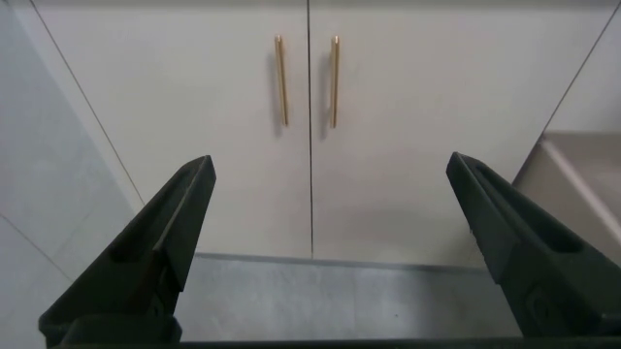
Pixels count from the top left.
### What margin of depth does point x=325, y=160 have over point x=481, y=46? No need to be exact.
7 in.

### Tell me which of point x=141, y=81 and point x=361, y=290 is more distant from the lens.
It would be point x=361, y=290.

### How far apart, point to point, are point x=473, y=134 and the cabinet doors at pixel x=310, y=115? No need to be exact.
About 11 in apart.

